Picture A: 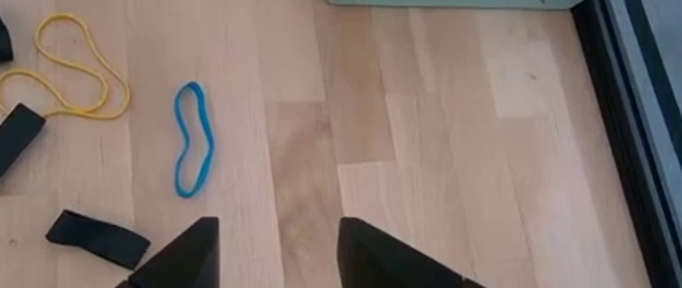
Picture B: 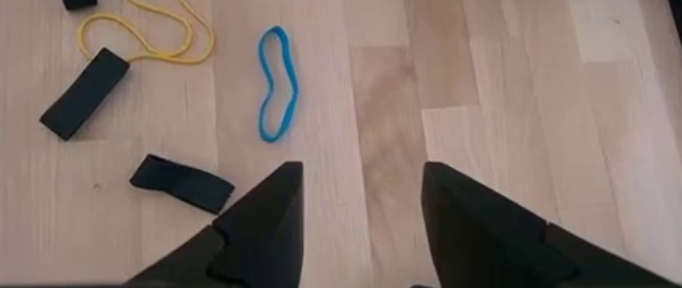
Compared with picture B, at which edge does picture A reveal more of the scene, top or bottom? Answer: Top.
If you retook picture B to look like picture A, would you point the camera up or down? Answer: Up.
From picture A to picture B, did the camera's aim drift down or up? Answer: Down.
